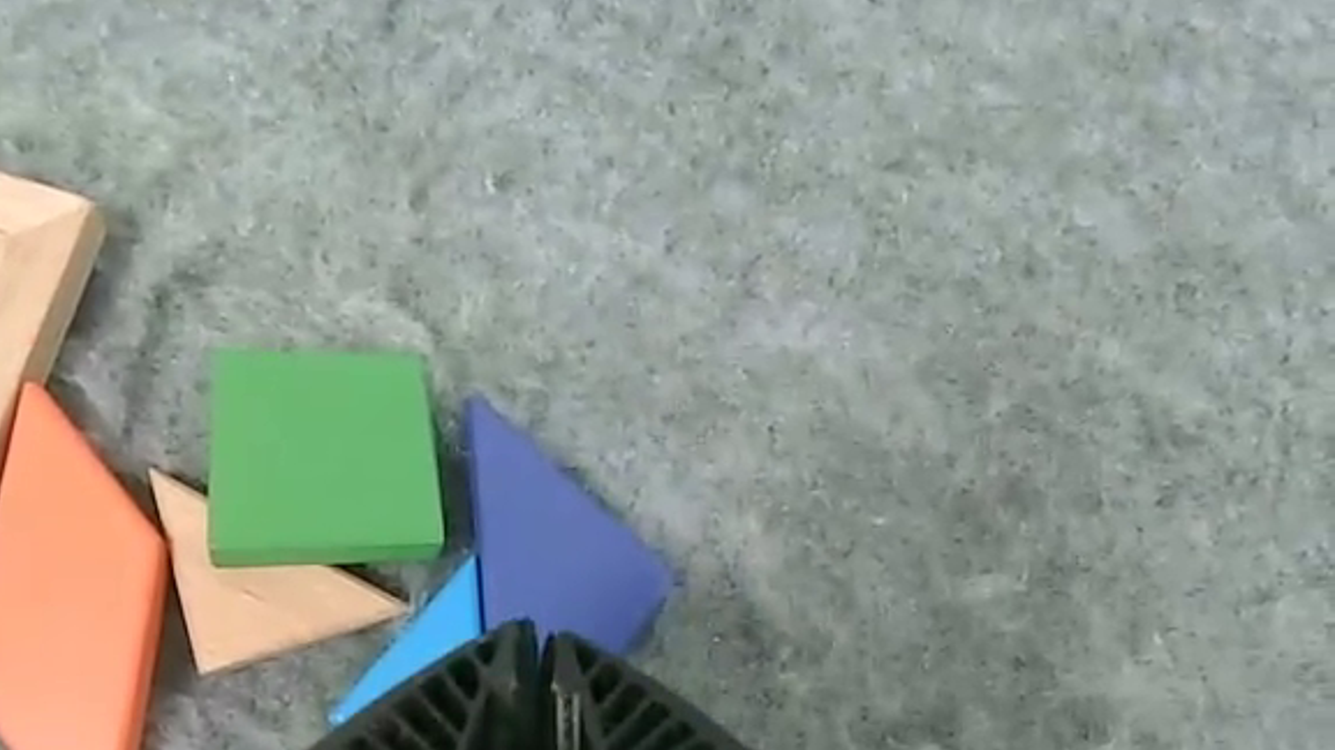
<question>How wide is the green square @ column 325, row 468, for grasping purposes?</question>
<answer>34 millimetres</answer>
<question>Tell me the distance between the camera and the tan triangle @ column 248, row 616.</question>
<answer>164 millimetres</answer>
